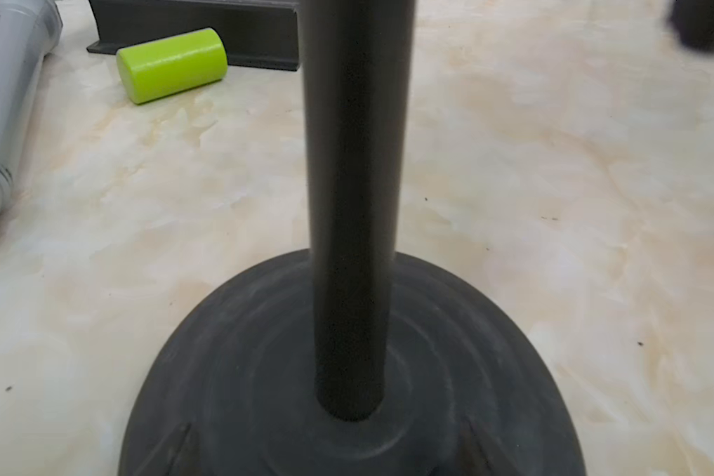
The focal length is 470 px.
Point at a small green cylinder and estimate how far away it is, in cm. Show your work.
Location: (184, 61)
Edge pixels: (121, 79), (223, 48)
Size in the image = √((223 - 121)² + (79 - 48)²) = 107 px
True size ≈ 6.0 cm
Depth = focal length × true size / size in the image = 470 × 6.0 / 107 = 26.4 cm
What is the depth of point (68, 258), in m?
0.181
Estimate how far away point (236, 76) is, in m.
0.306
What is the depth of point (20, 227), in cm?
19.5
